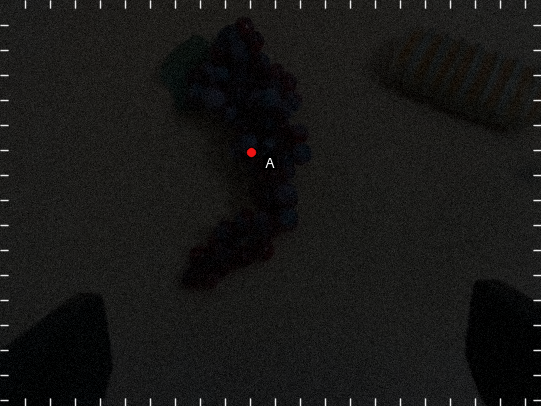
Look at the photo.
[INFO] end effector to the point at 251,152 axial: 0.303 metres.
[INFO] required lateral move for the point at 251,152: Left.
